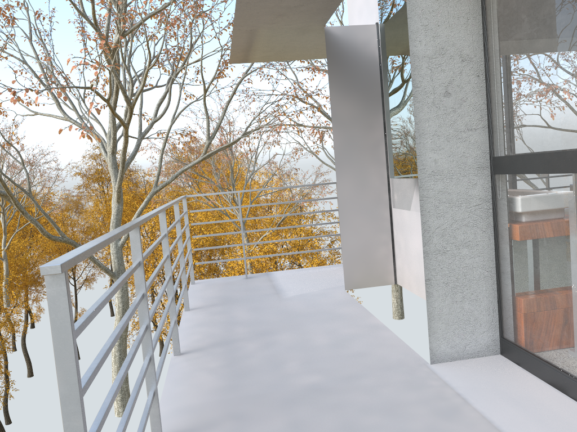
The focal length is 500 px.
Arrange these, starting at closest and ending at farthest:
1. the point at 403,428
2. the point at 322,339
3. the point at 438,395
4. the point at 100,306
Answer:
the point at 100,306, the point at 403,428, the point at 438,395, the point at 322,339

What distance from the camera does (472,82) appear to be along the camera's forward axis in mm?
2615

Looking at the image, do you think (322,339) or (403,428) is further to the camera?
(322,339)

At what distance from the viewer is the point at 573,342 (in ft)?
6.67

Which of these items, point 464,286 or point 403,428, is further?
point 464,286

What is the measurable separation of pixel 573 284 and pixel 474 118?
0.99 m

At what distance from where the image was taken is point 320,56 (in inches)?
213

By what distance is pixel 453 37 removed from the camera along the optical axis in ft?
8.48

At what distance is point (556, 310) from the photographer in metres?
2.05

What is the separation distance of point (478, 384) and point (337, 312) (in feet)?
4.94

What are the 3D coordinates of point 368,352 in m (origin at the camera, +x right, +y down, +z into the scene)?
(0.47, 0.83, 2.94)

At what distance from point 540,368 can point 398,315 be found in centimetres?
1855

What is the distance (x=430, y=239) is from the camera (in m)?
2.64

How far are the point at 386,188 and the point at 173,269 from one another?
2.06 meters

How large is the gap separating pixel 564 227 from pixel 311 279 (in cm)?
313

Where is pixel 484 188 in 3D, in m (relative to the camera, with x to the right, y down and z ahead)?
(1.05, -0.12, 2.66)

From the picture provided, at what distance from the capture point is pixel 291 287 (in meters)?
4.75

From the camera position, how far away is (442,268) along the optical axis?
2.66 metres

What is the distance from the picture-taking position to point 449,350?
2696mm

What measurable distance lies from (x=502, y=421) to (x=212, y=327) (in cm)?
219

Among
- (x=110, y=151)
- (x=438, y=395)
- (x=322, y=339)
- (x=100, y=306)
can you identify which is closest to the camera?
(x=100, y=306)

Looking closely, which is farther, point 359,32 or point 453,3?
point 359,32

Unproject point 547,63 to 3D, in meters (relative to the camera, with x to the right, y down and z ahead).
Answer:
(2.50, -1.43, 4.83)
